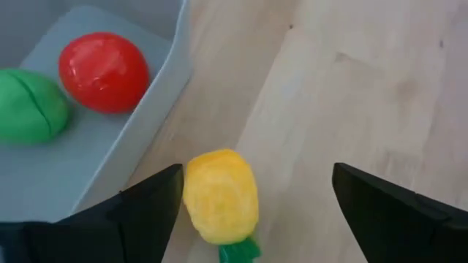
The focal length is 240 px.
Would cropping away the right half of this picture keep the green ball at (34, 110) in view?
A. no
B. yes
B
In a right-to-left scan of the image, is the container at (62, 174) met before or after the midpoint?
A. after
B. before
A
